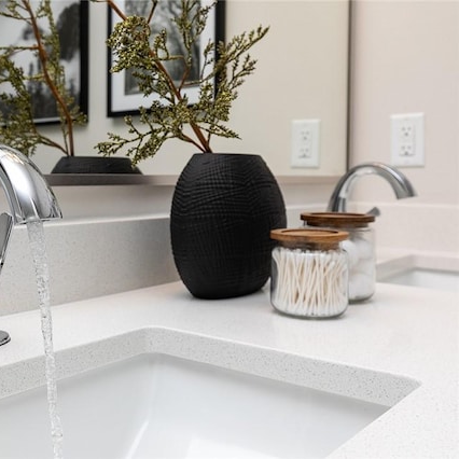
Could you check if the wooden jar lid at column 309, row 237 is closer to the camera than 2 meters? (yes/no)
yes
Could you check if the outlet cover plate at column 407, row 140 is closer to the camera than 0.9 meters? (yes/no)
no
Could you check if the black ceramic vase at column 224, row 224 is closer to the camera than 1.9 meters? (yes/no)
yes
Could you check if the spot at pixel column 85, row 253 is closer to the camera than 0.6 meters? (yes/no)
no
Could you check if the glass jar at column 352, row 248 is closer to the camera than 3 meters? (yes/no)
yes
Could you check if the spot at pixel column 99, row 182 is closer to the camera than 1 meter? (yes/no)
no
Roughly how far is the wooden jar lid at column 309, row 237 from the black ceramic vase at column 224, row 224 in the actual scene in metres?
0.13 meters
